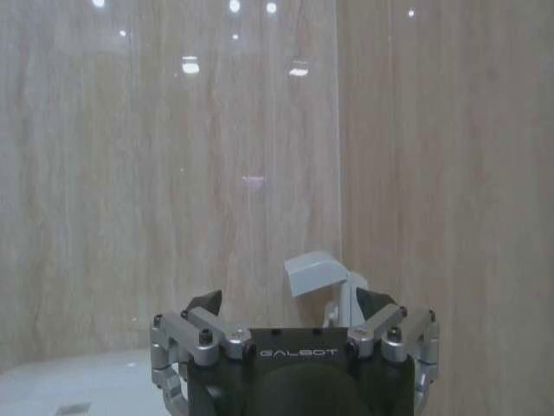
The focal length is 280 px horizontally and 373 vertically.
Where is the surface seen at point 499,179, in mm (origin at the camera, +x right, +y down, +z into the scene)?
(210, -23, 269)

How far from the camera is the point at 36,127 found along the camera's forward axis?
588 millimetres

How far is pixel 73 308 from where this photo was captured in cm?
59.7

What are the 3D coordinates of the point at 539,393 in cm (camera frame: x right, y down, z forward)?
(21.6, 11.4, 23.5)

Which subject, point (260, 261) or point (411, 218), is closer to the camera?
point (411, 218)

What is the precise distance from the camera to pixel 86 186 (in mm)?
599

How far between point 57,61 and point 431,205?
2.467 ft

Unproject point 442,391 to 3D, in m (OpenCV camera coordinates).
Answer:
(0.203, 0.170, 0.352)

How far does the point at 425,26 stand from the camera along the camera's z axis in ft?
1.241

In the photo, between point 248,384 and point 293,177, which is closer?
point 248,384

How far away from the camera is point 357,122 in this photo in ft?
1.995

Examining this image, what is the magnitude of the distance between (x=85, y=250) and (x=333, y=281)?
532 millimetres

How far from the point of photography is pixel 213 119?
25.07 inches

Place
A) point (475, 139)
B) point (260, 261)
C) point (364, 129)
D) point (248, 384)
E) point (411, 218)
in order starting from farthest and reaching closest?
point (260, 261)
point (364, 129)
point (411, 218)
point (475, 139)
point (248, 384)

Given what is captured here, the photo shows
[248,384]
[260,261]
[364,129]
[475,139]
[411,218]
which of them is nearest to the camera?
[248,384]

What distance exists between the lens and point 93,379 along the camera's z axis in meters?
0.435

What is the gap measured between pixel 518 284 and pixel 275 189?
0.476 m

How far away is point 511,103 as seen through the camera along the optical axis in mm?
257

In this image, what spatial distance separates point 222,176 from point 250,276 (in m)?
0.184

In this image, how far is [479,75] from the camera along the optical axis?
29.1 cm

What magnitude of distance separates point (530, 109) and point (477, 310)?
0.512 ft

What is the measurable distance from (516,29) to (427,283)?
0.236m

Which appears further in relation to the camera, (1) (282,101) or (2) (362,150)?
(1) (282,101)
